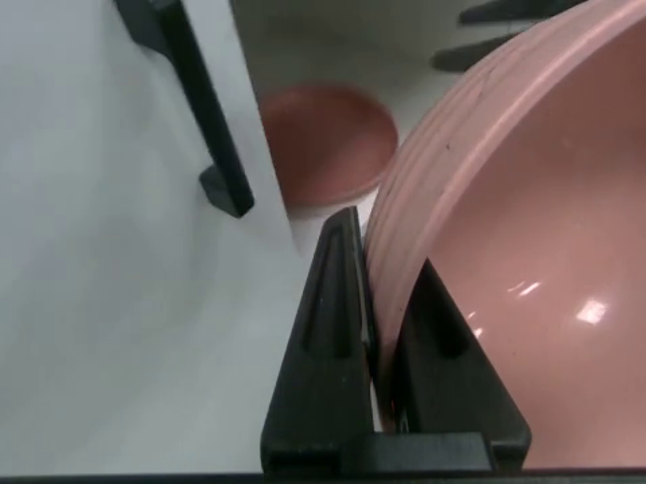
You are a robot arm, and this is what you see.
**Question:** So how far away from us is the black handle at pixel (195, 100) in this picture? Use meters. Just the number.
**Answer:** 0.172

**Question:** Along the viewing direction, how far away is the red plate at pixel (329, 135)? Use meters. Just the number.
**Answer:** 0.480

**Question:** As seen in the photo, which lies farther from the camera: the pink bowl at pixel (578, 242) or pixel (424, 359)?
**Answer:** pink bowl at pixel (578, 242)

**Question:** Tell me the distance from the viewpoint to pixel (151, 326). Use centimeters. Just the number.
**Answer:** 23.2

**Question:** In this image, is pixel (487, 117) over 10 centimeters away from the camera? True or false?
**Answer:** false

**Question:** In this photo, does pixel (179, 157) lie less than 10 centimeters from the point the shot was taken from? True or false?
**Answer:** false

